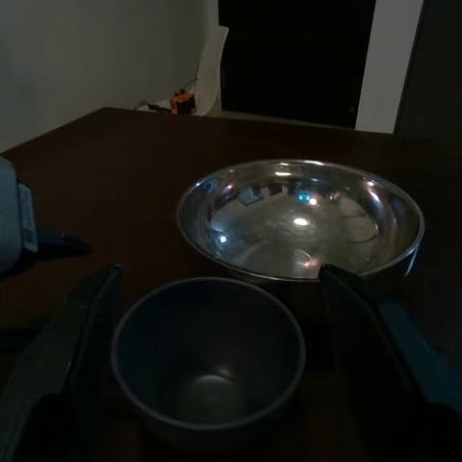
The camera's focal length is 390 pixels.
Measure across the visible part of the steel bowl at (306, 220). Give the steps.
Actual size ≈ 16.3 cm
Endpoints: (177, 220), (423, 220)
Apparent size = 423 - 177 = 246 px
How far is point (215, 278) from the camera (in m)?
0.232
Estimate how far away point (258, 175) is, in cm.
33.8
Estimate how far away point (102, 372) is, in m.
0.084
